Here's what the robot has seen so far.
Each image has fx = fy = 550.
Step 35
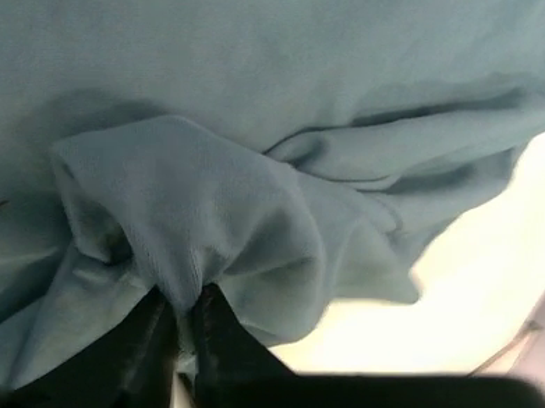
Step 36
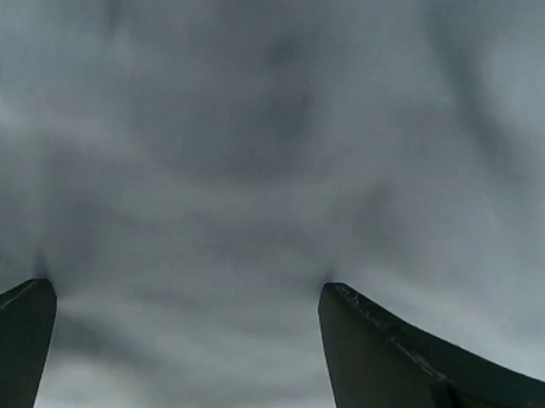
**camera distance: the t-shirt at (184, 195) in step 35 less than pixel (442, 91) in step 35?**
Yes.

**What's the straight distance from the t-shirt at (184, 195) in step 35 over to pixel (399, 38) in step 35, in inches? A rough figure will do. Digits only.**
4

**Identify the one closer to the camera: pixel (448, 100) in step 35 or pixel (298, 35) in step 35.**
pixel (298, 35) in step 35

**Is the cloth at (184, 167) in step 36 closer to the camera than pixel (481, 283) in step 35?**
Yes.

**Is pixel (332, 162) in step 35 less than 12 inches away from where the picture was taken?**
Yes.

